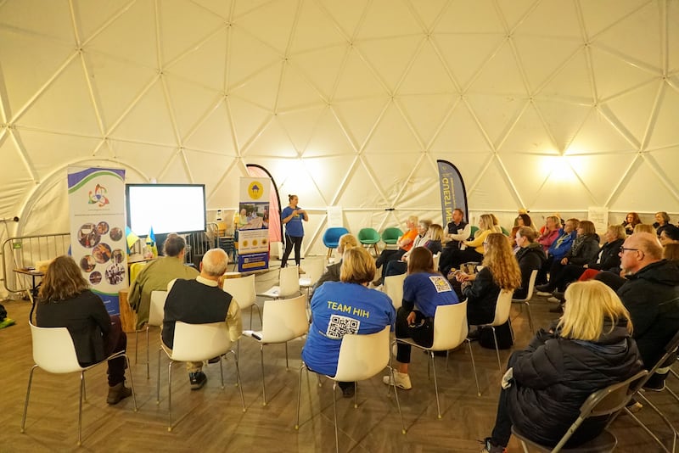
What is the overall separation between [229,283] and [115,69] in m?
5.94

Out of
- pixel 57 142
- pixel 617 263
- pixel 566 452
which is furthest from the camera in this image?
pixel 57 142

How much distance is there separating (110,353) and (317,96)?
9.58 m

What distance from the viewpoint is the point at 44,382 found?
3.99 m

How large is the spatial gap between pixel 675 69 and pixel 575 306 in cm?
925

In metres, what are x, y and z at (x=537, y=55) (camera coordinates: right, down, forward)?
(4.92, -4.24, 9.77)

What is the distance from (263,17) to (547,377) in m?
9.98

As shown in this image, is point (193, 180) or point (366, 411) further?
point (193, 180)

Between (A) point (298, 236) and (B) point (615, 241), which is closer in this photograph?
(B) point (615, 241)

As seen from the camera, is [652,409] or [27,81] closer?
[652,409]

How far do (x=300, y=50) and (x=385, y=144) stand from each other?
139 inches

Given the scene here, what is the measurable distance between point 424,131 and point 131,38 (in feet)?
25.0

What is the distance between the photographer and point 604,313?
2131 mm

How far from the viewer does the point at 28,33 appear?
6.48 metres

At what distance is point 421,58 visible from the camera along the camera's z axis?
1059cm

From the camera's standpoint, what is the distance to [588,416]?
2086mm

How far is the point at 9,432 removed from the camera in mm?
3160

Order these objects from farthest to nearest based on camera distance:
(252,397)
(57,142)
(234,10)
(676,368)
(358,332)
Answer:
(234,10), (57,142), (676,368), (252,397), (358,332)

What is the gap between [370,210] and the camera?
1223cm

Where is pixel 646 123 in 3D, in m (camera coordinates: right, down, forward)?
(7.11, -2.39, 9.12)

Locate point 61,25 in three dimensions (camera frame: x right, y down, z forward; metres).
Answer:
(-4.88, -3.52, 6.91)

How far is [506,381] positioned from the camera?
251 cm

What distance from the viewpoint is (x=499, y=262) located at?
4.22 metres
